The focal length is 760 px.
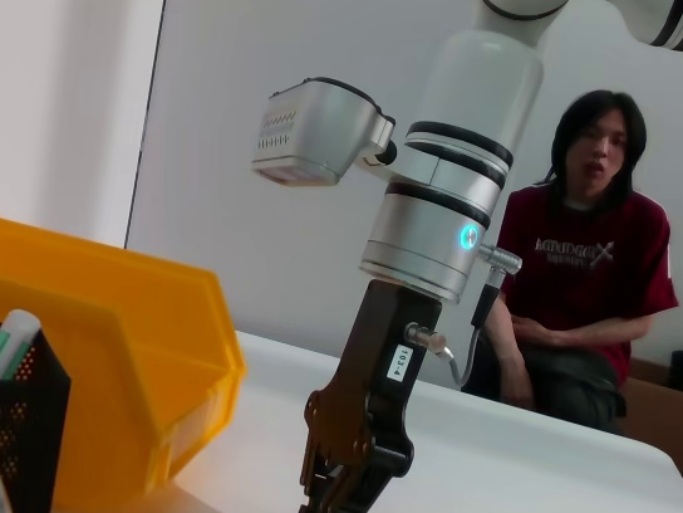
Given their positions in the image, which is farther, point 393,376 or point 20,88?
point 20,88

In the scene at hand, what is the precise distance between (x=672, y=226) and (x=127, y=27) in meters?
2.292

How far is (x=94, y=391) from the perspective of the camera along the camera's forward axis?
1.250ft

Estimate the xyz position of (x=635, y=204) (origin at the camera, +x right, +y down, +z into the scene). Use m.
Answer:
(0.786, -0.139, 2.099)

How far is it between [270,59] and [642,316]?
1.589m

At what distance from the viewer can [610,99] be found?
1.931 meters

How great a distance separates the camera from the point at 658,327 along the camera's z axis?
8.823 feet

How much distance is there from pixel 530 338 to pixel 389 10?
1.466m

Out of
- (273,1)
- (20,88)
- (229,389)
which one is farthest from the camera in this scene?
(273,1)

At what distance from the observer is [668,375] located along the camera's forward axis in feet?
8.975

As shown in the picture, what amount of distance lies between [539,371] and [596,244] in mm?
412

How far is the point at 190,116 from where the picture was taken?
844 millimetres

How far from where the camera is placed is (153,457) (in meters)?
0.385

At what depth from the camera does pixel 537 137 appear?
8.740ft

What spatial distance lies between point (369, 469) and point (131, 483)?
4.83 inches

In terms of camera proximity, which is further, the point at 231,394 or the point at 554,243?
the point at 554,243

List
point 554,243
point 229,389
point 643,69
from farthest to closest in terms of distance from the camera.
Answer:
1. point 643,69
2. point 554,243
3. point 229,389

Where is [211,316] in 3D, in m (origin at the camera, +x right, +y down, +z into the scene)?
(-0.086, 0.039, 0.501)

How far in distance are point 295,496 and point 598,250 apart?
1.808m

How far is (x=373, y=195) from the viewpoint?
2.711ft

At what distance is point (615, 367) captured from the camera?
2.100 m

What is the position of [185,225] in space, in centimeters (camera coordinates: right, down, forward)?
(-17.7, -3.5, 86.0)

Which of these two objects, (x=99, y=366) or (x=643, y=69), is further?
(x=643, y=69)
